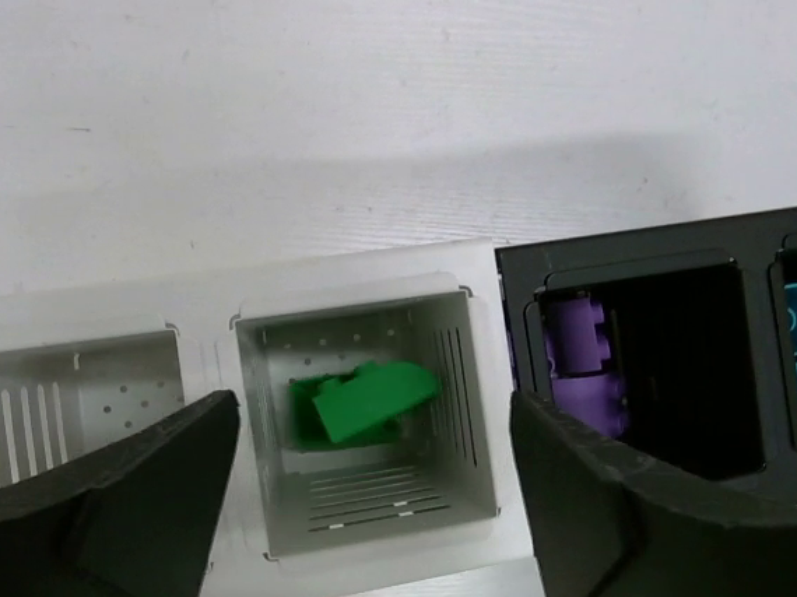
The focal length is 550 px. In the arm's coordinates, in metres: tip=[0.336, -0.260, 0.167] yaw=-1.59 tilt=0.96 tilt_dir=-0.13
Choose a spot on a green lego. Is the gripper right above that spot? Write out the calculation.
Green lego: pixel (357, 404)
Spot straight below the gripper: (348, 394)
Error right in the picture: about 0.003 m
Error up in the picture: about -0.004 m
Picture right, in the arm's axes = (cos(yaw), sin(yaw)) = (cos(-1.59), sin(-1.59)) = (-0.019, -1.000)
Picture up, in the arm's axes = (-sin(yaw), cos(yaw)) = (1.000, -0.019)
Move = error right * picture right + error up * picture up = 0.003 * (-0.019, -1.000) + (-0.004) * (1.000, -0.019) = (-0.004, -0.003) m
New position = tip + move = (0.336, -0.260) + (-0.004, -0.003) = (0.332, -0.263) m
Distance to move = sqrt((-0.004)^2 + (-0.003)^2) = 0.005 m
Lined up (within 0.02 m)? 0.005 < 0.02, so yes
